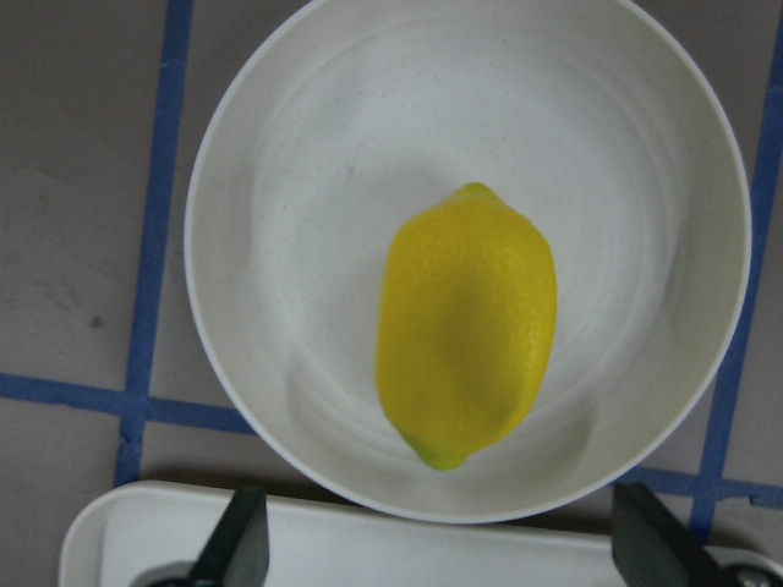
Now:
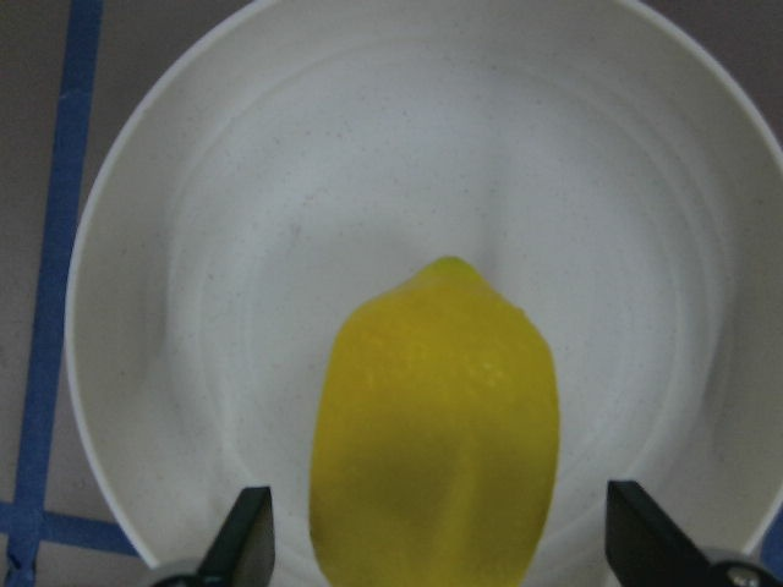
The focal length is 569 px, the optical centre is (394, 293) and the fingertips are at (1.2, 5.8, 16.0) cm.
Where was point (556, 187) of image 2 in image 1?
[551, 134]
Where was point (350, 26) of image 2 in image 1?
[395, 10]
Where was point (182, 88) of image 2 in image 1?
[271, 57]
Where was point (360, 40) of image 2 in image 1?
[402, 21]
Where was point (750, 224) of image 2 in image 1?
[697, 159]
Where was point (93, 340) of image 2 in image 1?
[203, 252]
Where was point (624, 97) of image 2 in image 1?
[603, 62]
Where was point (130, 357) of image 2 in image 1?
[226, 268]
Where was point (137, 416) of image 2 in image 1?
[232, 313]
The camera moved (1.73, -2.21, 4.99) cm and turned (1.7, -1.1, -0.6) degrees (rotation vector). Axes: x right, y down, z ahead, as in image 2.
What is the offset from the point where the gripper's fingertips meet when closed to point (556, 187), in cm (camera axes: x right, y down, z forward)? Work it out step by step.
In image 1: (551, 134)
Lens distortion: small
Without the rotation = (551, 134) rotated by (-1.7, 1.1, 0.6) degrees = (563, 153)
Parallax in y = 153 - 187 = -34 px
Pixels from centre = 153 - 293 = -140 px
Depth = (focal length · move down - pixels from centre · move ahead) / parallax = (569 · (-2.21) - (-140) · 4.99) / (-34) = (-1257.49 - (-698.6)) / (-34) = -558.89 / (-34) = 16.4 cm
Right of the camera = (x - centre x) · depth / focal length = (556 - 394) · 16.4 / 569 = 4.7 cm
Down from the camera = (y - centre y) · depth / focal length = (187 - 293) · 16.4 / 569 = -3.1 cm
Offset = (right, down, depth) - fingertips = (4.7, -3.1, 16.4) - (1.2, 5.8, 16.0) = (3.5, -8.9, 0.4) cm
Is that point where the fingertips would close? no
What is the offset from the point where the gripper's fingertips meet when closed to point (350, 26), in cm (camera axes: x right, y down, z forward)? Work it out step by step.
In image 1: (395, 10)
Lens distortion: small
Without the rotation = (395, 10) rotated by (-1.7, 1.1, 0.6) degrees = (409, 31)
Parallax in x = 409 - 350 = 59 px
Pixels from centre = 409 - 394 = 15 px
Depth = (focal length · move right - pixels from centre · move ahead) / parallax = (569 · 1.73 - 15 · 4.99) / 59 = (984.37 - 74.85) / 59 = 909.52 / 59 = 15.4 cm
Right of the camera = (x - centre x) · depth / focal length = (350 - 394) · 15.4 / 569 = -1.2 cm
Down from the camera = (y - centre y) · depth / focal length = (26 - 293) · 15.4 / 569 = -7.2 cm
Offset = (right, down, depth) - fingertips = (-1.2, -7.2, 15.4) - (1.2, 5.8, 16.0) = (-2.4, -13.0, -0.6) cm
Is that point where the fingertips would close? no
